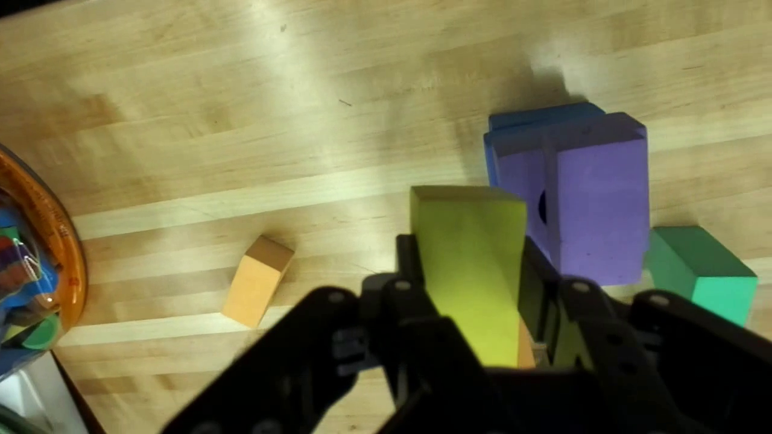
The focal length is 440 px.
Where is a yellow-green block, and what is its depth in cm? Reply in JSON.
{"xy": [467, 219], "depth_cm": 15.2}
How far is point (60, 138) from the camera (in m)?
0.40
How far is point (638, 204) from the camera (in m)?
0.23
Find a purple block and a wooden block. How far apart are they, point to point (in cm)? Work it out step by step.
Purple block: pixel (572, 164), depth ≈ 22.7 cm
Wooden block: pixel (266, 258), depth ≈ 39.6 cm
Offset in the image plane ≈ 21.2 cm
Depth offset = 39.6 − 22.7 = 16.9 cm
Straight-line distance = √(offset in the image plane² + depth offset²) = √(21.2² + 16.9²) = 27.1 cm
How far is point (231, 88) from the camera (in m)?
0.36
